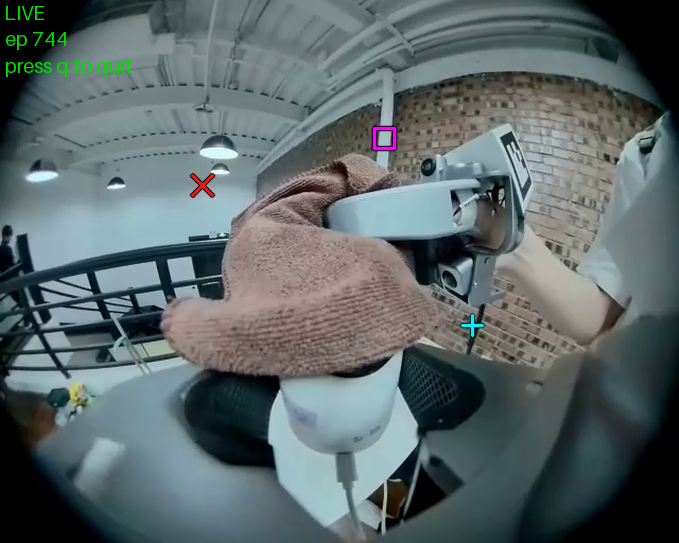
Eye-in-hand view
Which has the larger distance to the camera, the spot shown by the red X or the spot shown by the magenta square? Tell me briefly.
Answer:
the spot shown by the red X
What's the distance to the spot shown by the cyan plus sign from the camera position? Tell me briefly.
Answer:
Around 0.89 metres.
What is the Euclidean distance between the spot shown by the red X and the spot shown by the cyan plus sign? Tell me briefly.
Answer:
They're about 6.72 metres apart.
